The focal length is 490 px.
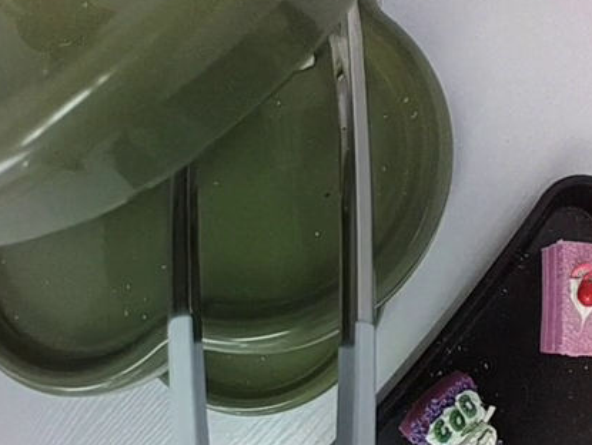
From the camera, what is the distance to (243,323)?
0.509ft

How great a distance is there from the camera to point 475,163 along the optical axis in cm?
30.5

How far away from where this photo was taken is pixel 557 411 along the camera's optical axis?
26.4cm

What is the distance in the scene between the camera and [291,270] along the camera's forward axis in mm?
164

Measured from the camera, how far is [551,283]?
10.54 inches

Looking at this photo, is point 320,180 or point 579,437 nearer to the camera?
point 320,180

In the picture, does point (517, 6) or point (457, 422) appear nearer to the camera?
point (457, 422)

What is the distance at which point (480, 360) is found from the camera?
10.93 inches

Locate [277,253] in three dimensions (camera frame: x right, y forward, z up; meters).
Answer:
(-0.006, 0.166, -0.010)

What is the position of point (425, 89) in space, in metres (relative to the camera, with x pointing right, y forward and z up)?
(0.045, 0.162, 0.046)

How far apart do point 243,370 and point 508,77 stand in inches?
10.48

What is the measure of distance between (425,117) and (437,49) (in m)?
0.196

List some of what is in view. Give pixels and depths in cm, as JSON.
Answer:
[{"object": "pink slice", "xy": [565, 297], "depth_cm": 24.8}, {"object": "purple wedge", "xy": [460, 424], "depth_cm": 23.6}]

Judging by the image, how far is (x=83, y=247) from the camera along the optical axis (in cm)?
18.0

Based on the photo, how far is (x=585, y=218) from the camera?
288mm

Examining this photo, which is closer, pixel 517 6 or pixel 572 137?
pixel 572 137

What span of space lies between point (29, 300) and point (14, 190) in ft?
0.513

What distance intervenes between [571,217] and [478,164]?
0.072m
